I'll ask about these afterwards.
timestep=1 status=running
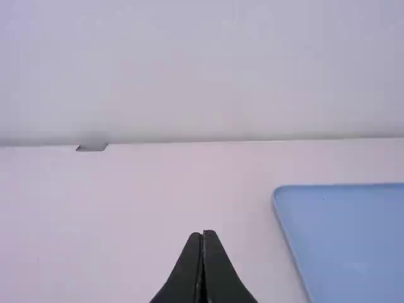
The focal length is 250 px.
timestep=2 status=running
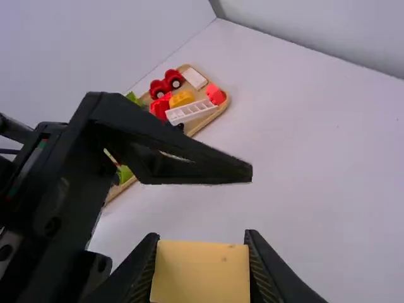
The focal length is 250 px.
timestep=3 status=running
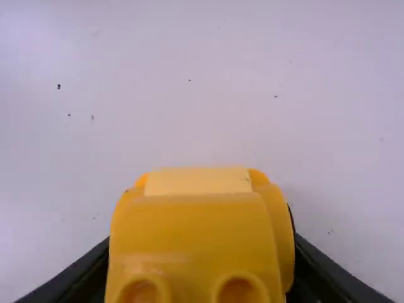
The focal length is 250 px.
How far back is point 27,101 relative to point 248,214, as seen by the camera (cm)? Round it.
approx. 8 centimetres
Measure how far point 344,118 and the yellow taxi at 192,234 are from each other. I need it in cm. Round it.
approx. 10 centimetres
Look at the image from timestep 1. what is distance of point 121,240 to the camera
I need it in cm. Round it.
approx. 34 centimetres
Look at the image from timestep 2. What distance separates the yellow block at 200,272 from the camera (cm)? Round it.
approx. 8 centimetres
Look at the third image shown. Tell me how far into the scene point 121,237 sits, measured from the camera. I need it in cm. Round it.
approx. 6 centimetres
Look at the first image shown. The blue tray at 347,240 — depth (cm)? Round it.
approx. 33 centimetres
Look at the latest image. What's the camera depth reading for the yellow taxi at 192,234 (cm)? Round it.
approx. 6 centimetres
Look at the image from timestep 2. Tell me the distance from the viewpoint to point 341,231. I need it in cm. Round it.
approx. 27 centimetres
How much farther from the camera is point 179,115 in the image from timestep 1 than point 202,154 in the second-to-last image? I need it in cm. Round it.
46 centimetres
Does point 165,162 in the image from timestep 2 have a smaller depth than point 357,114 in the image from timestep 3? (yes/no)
no
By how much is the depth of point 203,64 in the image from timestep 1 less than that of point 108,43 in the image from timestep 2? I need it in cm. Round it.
18 centimetres
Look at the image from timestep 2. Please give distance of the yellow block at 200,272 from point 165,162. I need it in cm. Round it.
approx. 8 centimetres
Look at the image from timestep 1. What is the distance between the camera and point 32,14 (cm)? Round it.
approx. 47 centimetres
